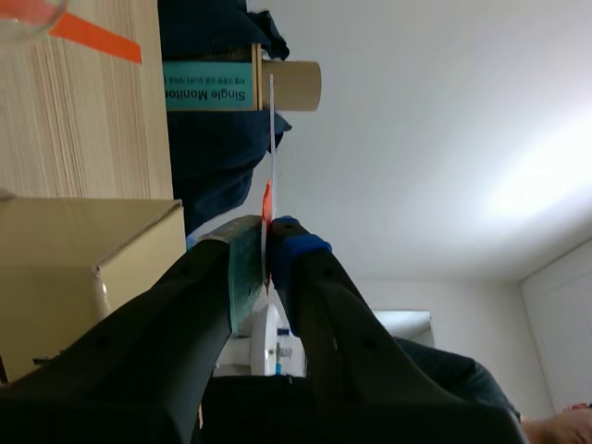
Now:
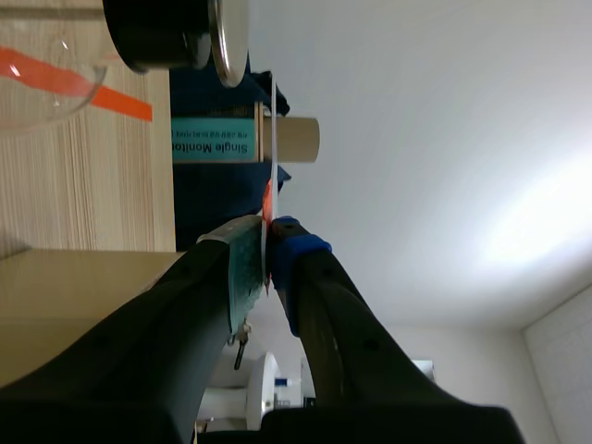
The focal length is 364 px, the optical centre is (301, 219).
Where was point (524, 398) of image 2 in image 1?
[517, 346]
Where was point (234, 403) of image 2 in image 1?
[238, 351]
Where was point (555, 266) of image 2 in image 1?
[557, 221]
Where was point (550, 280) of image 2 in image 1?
[551, 235]
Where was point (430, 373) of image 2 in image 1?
[427, 323]
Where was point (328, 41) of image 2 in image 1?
out of view
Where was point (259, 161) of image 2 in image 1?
[258, 109]
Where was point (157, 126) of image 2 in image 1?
[147, 68]
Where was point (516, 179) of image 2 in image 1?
[524, 131]
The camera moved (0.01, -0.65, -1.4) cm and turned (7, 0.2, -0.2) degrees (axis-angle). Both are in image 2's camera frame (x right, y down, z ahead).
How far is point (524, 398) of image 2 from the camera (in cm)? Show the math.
In image 1: (517, 346)
Lens distortion: small
With the camera's turn undone = (517, 346) rotated by (-7, -0.2, 0.2) degrees = (526, 399)
Disparity in x = 526 - 524 = 2 px, too small to triangulate
Estimated depth ~ 231.9 cm
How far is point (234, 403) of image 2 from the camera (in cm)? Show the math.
In image 1: (238, 351)
Lens distortion: small
With the camera's turn undone = (238, 351) rotated by (-7, -0.2, 0.2) degrees = (233, 404)
Disparity in x = 233 - 234 = -1 px, too small to triangulate
Estimated depth ~ 221.3 cm
